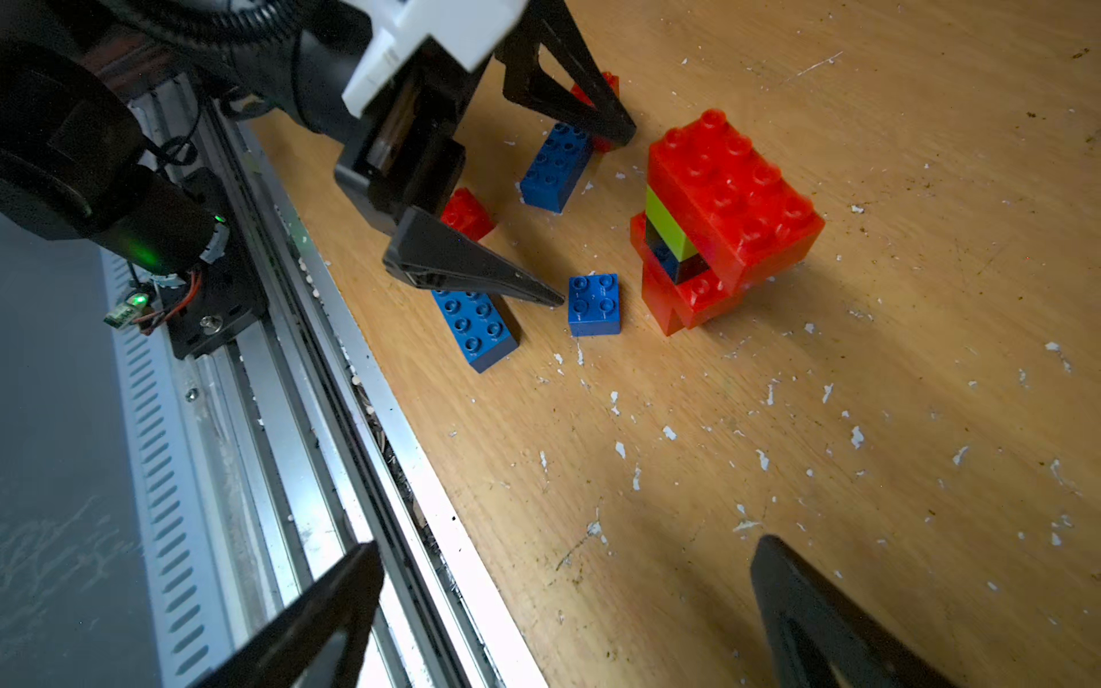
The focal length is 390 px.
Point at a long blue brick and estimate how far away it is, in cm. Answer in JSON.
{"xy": [477, 327], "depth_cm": 24.7}
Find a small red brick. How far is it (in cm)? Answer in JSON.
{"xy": [467, 212], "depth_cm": 28.3}
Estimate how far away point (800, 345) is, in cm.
22.6
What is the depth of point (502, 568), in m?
0.210
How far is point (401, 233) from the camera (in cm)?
15.4
